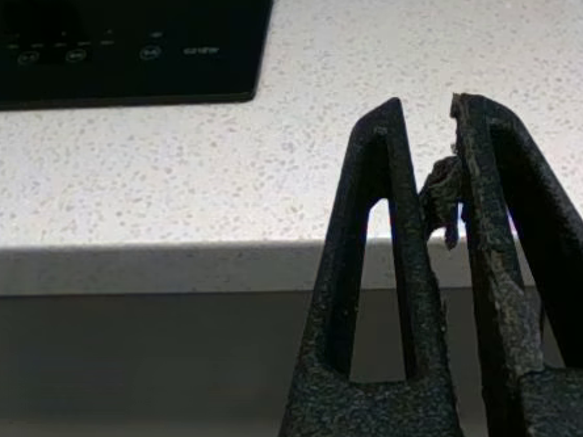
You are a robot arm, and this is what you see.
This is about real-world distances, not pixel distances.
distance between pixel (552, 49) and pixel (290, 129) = 16.5 cm
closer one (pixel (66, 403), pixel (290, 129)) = pixel (290, 129)
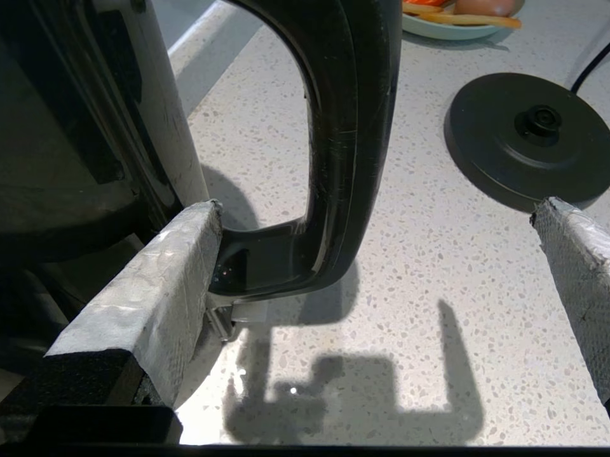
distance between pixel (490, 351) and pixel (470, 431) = 4.9 cm
